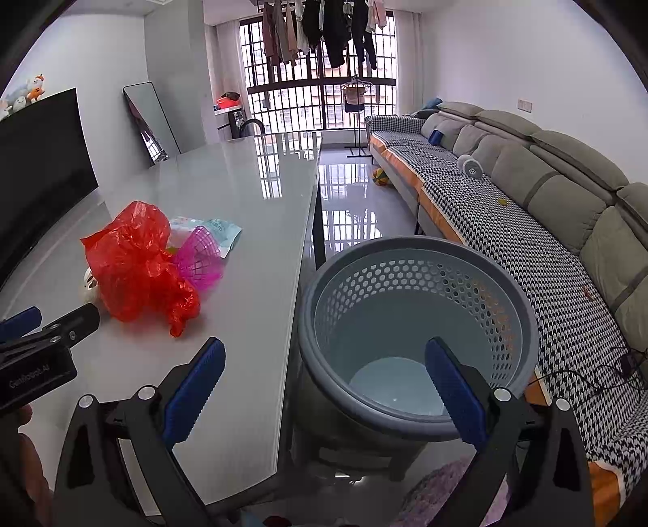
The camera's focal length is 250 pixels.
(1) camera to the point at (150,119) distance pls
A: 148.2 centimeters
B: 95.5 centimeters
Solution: A
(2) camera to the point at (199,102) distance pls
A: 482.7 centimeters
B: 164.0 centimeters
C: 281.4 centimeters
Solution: B
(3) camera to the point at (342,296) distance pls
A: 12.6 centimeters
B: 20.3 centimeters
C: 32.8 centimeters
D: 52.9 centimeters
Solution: C
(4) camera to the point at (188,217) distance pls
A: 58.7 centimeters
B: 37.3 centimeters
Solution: B
